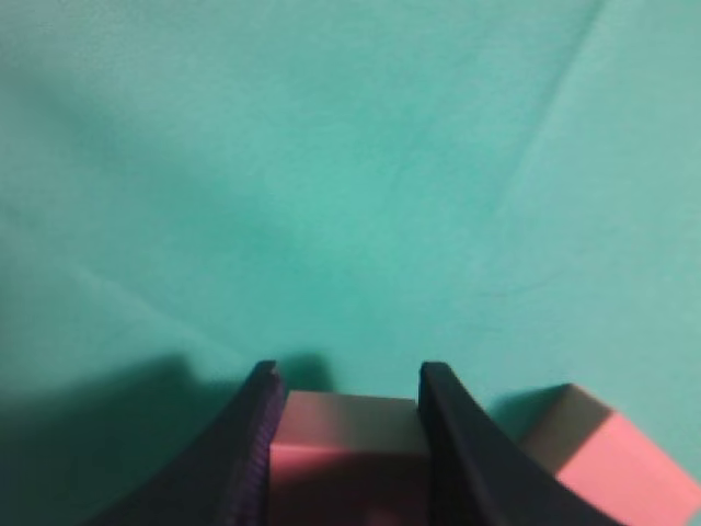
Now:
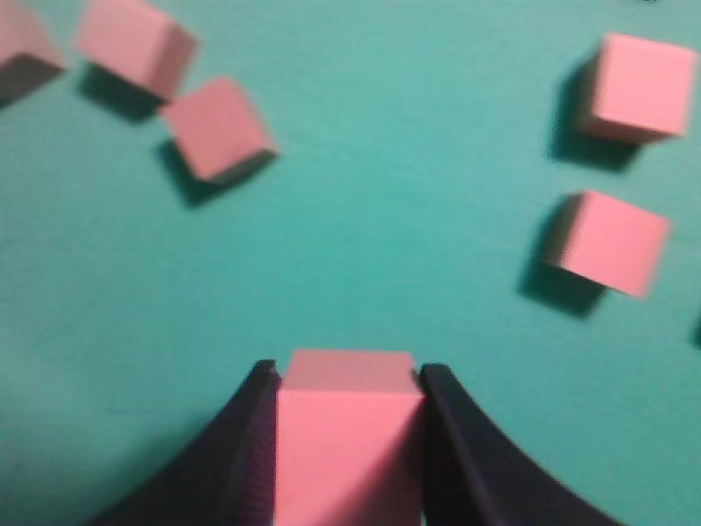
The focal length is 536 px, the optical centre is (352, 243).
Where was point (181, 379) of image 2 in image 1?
out of view
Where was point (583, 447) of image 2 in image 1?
out of view
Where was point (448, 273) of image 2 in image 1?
out of view
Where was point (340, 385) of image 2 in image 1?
moved
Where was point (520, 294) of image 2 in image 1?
out of view
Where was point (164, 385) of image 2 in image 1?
out of view
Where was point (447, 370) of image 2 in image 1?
on the gripper
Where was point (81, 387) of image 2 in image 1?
out of view
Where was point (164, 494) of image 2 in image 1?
on the gripper
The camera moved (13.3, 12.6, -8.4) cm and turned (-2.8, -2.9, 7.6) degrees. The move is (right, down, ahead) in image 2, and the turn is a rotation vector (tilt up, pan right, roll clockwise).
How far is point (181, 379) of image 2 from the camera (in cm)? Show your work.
Match in image 1: out of view, so can't triangulate
Estimated depth ≈ 24.9 cm
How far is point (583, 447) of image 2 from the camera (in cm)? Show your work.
Match in image 1: out of view, so can't triangulate
Estimated depth ≈ 23.7 cm
